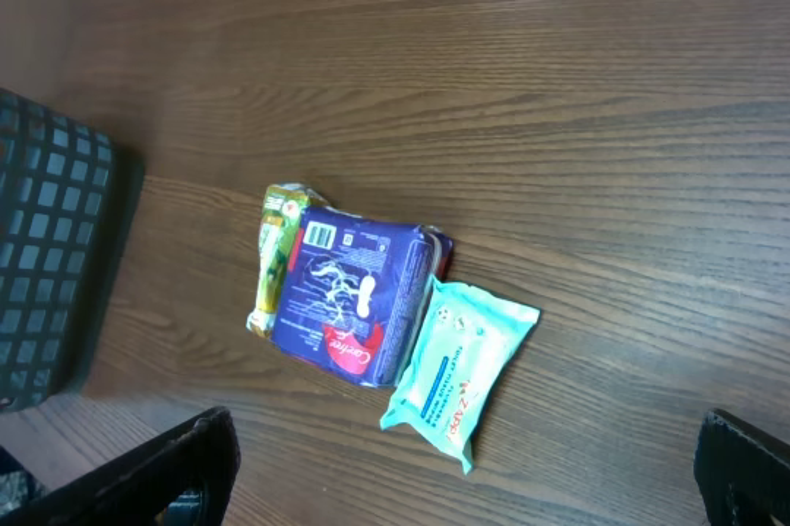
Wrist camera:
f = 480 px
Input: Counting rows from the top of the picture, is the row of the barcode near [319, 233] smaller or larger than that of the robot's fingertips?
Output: smaller
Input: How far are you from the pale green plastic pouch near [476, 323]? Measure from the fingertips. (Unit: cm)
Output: 24.9 cm
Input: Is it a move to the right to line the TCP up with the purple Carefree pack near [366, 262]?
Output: no
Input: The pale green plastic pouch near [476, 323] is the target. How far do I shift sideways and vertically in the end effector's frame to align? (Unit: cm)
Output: right by 0.7 cm; down by 11.3 cm
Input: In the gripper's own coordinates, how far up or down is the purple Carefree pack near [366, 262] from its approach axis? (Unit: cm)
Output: down by 7.8 cm
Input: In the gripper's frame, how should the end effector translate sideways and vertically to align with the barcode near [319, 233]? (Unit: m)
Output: left by 0.119 m; down by 0.068 m
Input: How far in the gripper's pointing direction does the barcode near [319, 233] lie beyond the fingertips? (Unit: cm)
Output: 28.6 cm
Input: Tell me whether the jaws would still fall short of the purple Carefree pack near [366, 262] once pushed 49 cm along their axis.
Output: no
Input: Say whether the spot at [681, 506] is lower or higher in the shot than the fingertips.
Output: lower
